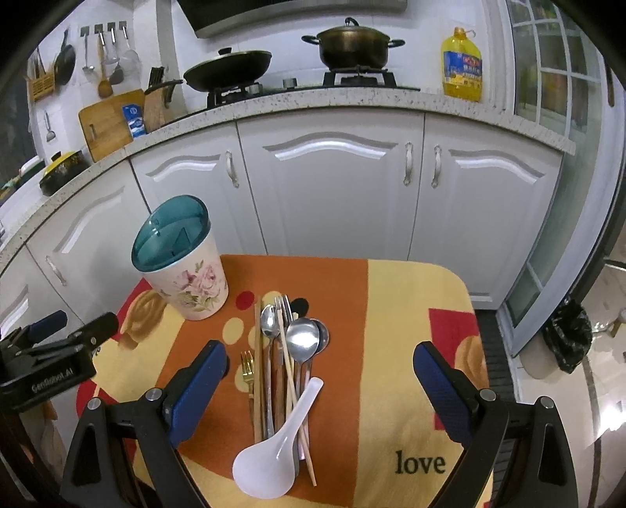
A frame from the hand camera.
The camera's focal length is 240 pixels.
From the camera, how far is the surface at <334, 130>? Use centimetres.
Around 47.0 centimetres.

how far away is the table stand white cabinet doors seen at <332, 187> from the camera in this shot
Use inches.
Around 22.7 inches.

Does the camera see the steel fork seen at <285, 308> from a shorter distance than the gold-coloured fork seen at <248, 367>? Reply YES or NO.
NO.

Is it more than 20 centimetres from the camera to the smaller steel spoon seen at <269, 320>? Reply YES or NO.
YES.

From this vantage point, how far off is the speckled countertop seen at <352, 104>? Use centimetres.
Around 40.1 centimetres.

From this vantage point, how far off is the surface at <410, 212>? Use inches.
Around 22.9 inches.

